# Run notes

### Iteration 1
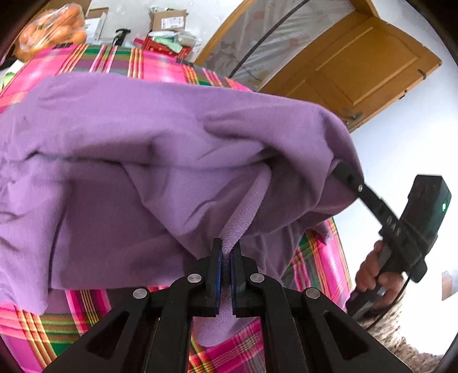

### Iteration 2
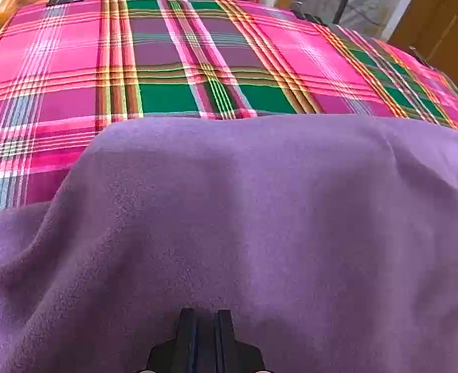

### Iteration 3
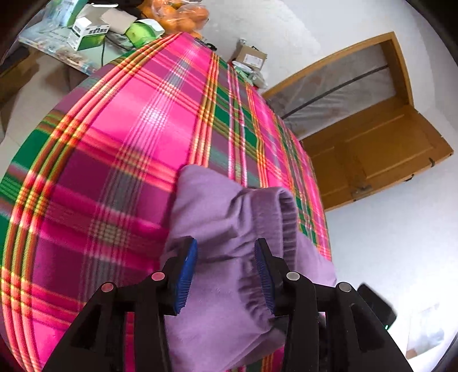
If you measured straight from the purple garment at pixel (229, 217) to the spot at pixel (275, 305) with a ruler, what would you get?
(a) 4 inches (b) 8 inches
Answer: (a) 4 inches
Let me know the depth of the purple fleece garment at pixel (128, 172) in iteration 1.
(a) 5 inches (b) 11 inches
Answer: (a) 5 inches
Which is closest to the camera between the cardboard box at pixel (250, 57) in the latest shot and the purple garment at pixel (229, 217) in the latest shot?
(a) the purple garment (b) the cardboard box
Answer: (a) the purple garment
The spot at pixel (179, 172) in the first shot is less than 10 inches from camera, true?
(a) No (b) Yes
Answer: (b) Yes
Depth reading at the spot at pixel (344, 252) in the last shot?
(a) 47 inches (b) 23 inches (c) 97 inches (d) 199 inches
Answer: (a) 47 inches
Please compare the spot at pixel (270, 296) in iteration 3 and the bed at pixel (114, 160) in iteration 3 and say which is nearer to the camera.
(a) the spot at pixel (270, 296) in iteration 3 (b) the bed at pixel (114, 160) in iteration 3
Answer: (a) the spot at pixel (270, 296) in iteration 3
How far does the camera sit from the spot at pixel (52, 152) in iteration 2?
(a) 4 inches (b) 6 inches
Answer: (b) 6 inches
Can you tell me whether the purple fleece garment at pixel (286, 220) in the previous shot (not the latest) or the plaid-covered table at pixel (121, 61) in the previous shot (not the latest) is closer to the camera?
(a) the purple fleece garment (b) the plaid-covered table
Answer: (a) the purple fleece garment
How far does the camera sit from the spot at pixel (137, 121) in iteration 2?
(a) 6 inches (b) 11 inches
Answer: (a) 6 inches
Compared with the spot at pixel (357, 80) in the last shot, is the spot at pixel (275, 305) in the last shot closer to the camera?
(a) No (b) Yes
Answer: (b) Yes
